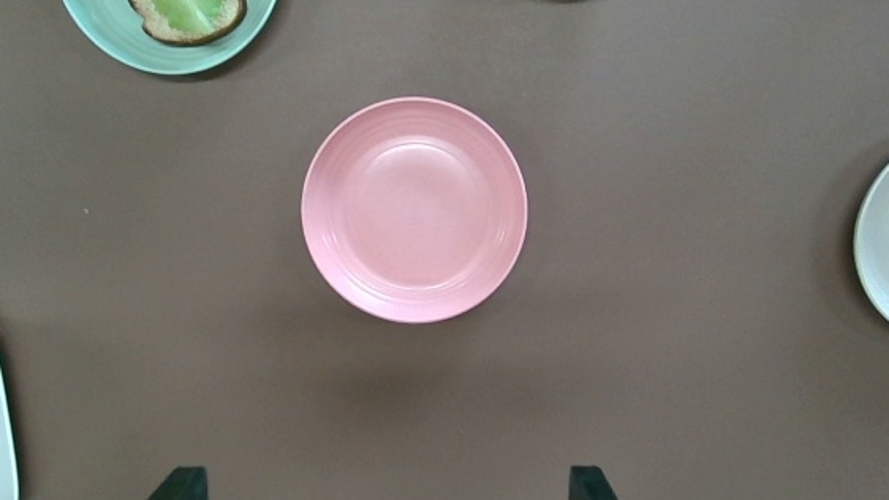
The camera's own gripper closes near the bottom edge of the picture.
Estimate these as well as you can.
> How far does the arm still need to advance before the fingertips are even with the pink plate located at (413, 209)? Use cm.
40.3 centimeters
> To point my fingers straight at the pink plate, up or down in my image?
up
